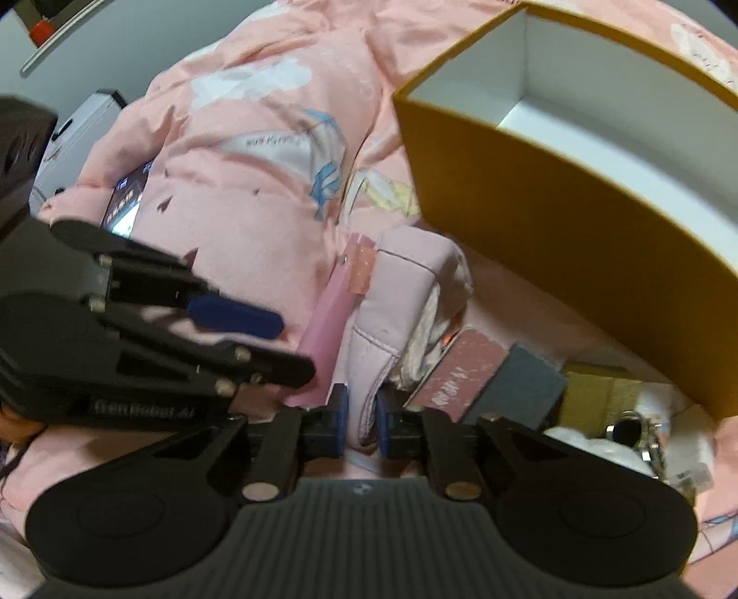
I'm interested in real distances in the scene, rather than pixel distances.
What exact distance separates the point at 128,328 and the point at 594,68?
14.44 inches

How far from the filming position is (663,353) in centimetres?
14.3

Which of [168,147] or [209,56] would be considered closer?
[168,147]

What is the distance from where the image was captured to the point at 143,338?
10.3 centimetres

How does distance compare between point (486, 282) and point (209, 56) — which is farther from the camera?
point (209, 56)

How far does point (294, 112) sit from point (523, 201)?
0.659 feet

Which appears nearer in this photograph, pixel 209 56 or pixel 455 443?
pixel 455 443

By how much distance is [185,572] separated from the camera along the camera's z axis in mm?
33

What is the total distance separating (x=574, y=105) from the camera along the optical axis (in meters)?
0.244

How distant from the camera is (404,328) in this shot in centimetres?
14.1

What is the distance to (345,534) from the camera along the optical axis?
4.5 cm

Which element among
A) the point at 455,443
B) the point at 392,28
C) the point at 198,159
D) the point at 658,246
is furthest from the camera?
the point at 392,28

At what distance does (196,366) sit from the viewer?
11.5 centimetres

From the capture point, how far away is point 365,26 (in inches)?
12.84

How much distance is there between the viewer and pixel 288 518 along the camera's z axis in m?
0.048

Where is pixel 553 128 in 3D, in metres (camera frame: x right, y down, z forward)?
(0.166, -0.169, 0.249)

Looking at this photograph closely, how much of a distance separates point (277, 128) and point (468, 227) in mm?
167

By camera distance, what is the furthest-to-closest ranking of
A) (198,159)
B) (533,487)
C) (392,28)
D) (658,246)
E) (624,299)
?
(392,28), (198,159), (624,299), (658,246), (533,487)

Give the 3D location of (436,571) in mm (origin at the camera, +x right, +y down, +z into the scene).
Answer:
(9, 35, 37)

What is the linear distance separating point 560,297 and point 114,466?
232mm

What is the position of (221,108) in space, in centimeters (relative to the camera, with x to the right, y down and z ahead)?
(-13.0, -17.9, 24.2)

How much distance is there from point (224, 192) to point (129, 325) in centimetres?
14.6

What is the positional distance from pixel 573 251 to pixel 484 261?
0.078 meters
